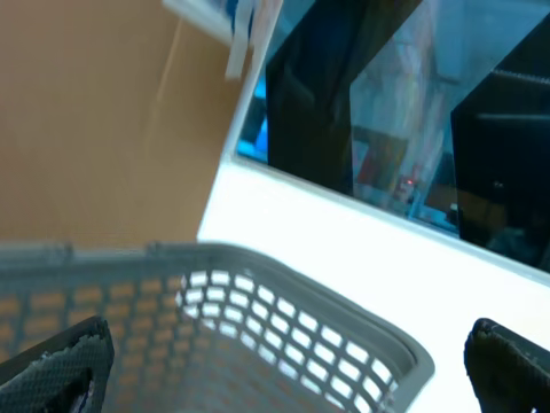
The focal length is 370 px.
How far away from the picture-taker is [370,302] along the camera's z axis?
0.700 metres

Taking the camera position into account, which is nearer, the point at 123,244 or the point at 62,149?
the point at 62,149

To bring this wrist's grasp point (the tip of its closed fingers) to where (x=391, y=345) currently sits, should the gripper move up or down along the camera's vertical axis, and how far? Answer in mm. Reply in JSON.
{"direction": "down", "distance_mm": 113}

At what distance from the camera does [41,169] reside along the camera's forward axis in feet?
1.666

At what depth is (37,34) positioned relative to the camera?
44.4cm

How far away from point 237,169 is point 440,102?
1.460ft

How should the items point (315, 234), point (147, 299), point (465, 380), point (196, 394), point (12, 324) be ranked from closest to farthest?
1. point (12, 324)
2. point (147, 299)
3. point (196, 394)
4. point (465, 380)
5. point (315, 234)

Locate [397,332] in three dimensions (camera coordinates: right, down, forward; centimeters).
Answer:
(13.1, 13.5, 39.4)

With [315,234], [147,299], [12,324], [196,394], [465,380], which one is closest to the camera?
[12,324]

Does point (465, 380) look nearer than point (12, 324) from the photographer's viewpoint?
No

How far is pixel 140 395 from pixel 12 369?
18.11 inches

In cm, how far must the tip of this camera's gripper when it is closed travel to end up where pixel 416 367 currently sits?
29.2

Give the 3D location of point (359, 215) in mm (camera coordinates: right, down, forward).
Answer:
(167, 17, 732)

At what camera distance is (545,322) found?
0.570m

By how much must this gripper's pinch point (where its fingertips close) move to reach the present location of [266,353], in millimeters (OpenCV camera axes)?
(-13, 155, 382)

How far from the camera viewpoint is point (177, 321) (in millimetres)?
475

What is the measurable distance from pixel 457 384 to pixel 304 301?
1.193 feet

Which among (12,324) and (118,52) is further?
(118,52)

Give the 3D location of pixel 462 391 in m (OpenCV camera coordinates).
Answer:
(0.316, 0.312, 0.611)

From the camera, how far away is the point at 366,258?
71.6cm

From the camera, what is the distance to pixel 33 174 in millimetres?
502

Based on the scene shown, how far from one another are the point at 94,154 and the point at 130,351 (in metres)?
0.300

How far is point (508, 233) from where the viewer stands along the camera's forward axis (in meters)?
0.635

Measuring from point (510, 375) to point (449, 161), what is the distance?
0.673 m

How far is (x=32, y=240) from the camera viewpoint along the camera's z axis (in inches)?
21.06

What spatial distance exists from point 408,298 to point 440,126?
0.324 m

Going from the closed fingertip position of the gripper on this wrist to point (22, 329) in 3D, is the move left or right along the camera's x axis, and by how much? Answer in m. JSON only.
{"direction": "left", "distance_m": 0.222}
